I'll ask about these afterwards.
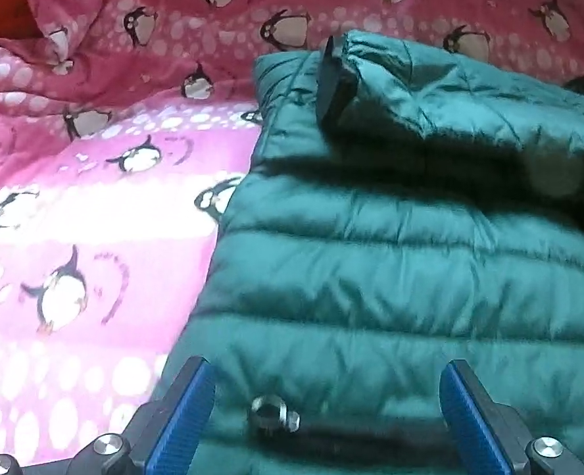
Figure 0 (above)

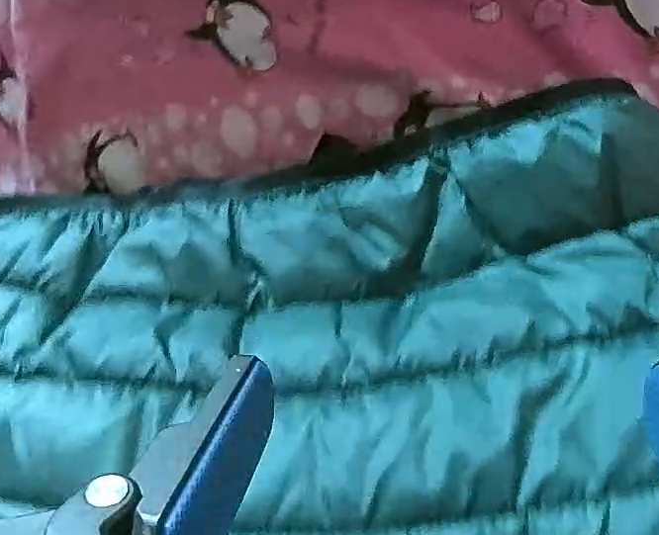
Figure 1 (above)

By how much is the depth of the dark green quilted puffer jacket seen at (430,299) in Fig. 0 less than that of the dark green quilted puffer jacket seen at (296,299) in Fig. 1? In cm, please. 4.2cm
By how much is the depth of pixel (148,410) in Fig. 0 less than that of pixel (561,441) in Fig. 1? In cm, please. 4.8cm
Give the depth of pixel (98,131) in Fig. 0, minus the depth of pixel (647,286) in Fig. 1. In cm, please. 19.8cm
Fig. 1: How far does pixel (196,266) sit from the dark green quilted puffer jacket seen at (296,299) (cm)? About 4.0cm
